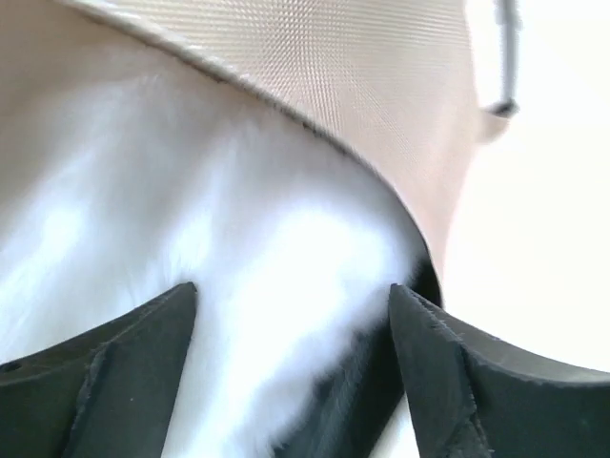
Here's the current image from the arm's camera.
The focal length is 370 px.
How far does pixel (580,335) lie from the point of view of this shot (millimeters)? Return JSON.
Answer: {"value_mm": 194}
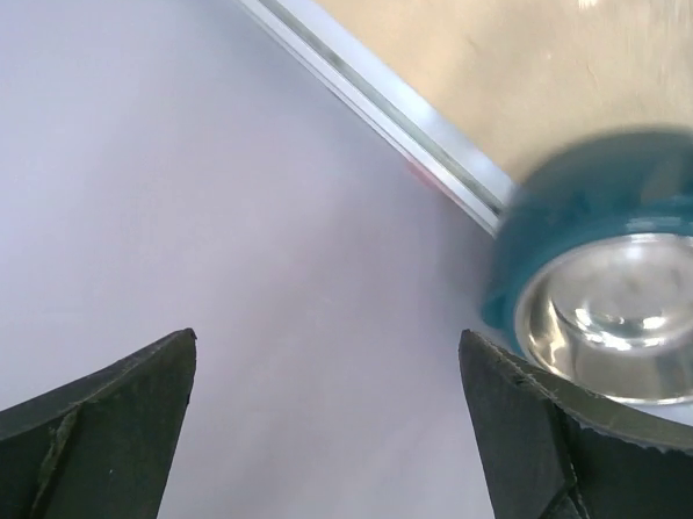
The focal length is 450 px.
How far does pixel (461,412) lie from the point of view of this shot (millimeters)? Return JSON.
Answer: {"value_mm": 240}
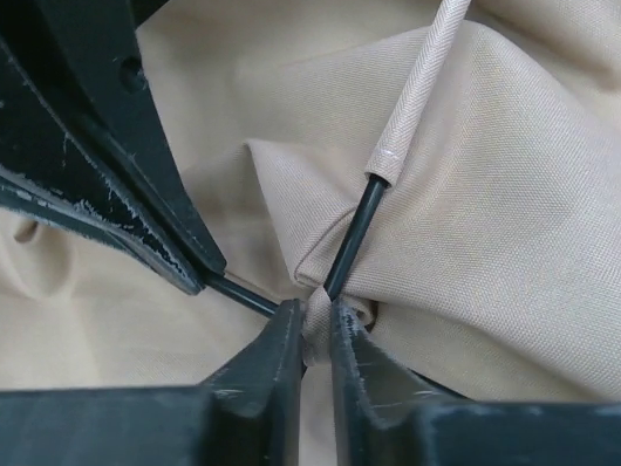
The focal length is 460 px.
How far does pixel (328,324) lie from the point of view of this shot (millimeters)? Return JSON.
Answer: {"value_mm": 133}
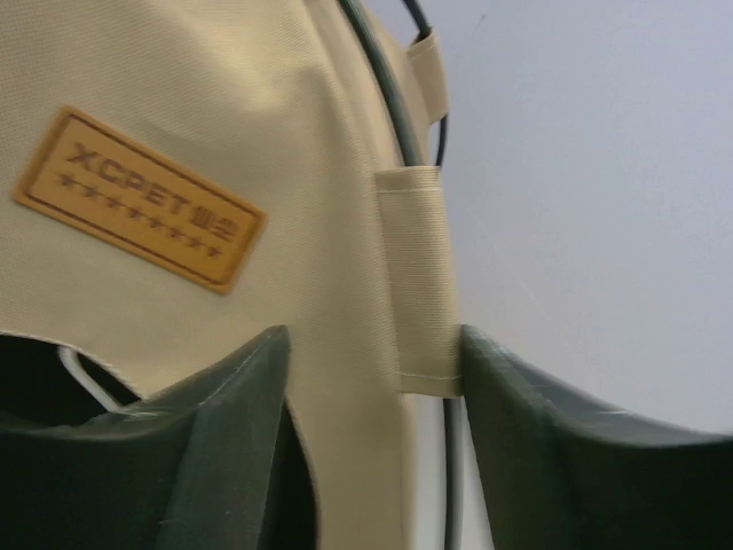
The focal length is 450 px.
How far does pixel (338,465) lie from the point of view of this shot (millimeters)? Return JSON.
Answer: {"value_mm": 156}
